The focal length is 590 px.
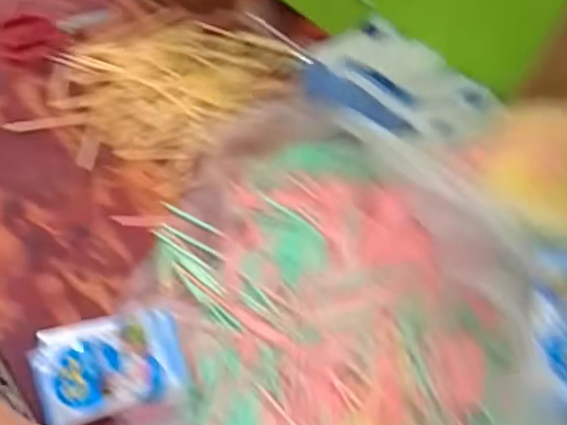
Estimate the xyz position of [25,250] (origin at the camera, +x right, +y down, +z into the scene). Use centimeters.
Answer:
(-24.0, 3.6, 53.2)

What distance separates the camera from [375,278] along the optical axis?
0.50 m

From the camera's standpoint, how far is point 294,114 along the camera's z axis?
564mm

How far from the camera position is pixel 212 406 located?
0.44m

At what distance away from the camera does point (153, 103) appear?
639 mm

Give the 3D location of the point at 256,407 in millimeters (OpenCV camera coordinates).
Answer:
(-21, 149, 442)

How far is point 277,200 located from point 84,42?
0.33 metres

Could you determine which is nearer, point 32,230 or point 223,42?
point 32,230

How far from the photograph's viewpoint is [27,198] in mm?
568

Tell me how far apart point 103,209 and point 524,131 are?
0.39 metres

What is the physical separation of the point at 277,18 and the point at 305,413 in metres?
0.51

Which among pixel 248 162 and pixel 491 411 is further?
pixel 248 162

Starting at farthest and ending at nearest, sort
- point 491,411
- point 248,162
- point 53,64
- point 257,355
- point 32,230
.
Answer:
point 53,64 > point 248,162 > point 32,230 > point 257,355 > point 491,411

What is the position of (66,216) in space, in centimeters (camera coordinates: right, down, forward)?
(-21.0, 0.4, 56.0)

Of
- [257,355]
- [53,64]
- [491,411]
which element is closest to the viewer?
[491,411]

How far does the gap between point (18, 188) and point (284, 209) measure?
0.27 meters

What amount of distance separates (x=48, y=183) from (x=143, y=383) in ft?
0.81

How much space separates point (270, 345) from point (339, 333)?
58 millimetres

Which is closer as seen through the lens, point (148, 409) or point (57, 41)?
point (148, 409)

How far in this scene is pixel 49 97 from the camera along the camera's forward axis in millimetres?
641

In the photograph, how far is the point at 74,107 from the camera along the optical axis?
2.076 feet

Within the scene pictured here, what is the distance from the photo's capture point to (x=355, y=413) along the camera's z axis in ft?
1.47

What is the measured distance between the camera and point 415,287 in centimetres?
48.5
